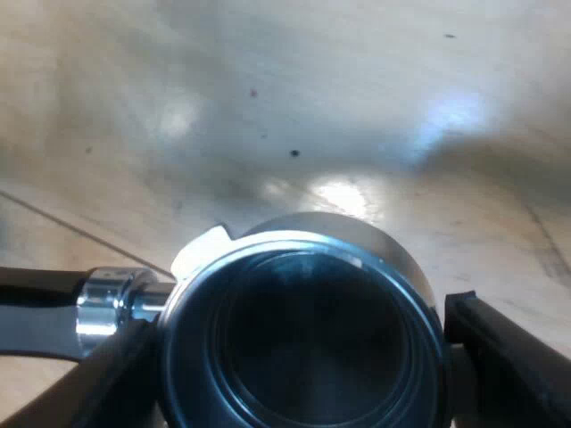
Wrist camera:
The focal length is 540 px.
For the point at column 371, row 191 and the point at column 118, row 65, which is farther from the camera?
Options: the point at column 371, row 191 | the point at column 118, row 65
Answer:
the point at column 118, row 65
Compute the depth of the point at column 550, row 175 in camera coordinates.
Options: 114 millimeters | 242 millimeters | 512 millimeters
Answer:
242 millimeters
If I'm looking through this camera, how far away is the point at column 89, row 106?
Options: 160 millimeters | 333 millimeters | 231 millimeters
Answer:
333 millimeters
